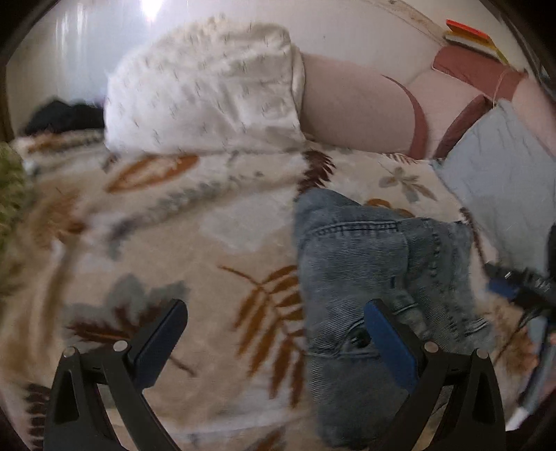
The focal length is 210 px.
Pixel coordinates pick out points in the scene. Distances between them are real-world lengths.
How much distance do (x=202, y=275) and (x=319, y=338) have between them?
0.12 m

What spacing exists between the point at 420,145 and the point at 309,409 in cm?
69.0

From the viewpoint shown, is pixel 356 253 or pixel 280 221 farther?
pixel 280 221

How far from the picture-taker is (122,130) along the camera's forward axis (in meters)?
0.27

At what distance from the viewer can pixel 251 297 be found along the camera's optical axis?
0.622 ft

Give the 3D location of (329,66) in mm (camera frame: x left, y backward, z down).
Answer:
(-133, -375, -413)

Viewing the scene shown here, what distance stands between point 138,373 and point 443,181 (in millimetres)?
685

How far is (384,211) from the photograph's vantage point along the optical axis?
0.616 feet

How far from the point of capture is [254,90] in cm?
29.3

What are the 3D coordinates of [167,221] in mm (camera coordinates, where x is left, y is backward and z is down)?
(125, -228, -20)

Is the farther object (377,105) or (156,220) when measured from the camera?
(377,105)

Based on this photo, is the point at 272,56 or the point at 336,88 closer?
the point at 272,56

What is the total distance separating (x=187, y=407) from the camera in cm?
11.4

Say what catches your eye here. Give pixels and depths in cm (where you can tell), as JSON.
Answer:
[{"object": "leaf-print blanket", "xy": [208, 243], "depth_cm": 21.9}, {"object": "folded pants", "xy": [365, 263], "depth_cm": 16.2}, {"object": "white patterned pillow", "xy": [205, 90], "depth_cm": 26.6}, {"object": "pink bolster", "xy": [354, 107], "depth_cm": 40.4}, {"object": "grey-blue quilted cushion", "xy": [496, 166]}]

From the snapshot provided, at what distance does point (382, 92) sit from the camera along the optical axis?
405mm

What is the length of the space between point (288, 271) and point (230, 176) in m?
0.17

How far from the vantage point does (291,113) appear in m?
0.32

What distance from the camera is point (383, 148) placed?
47.3 centimetres
